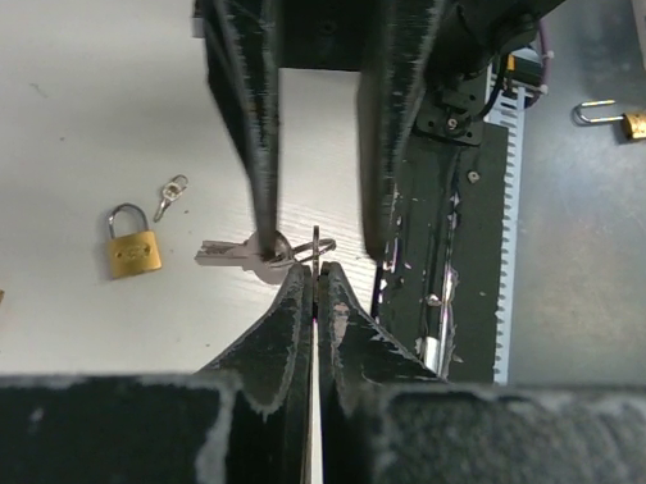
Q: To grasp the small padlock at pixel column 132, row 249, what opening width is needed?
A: About 3.7cm.
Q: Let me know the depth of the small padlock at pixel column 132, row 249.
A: The depth is 42.9cm.
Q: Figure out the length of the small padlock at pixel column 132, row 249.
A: About 5.9cm, I think.
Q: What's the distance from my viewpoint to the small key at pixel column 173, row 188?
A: 45.8cm.
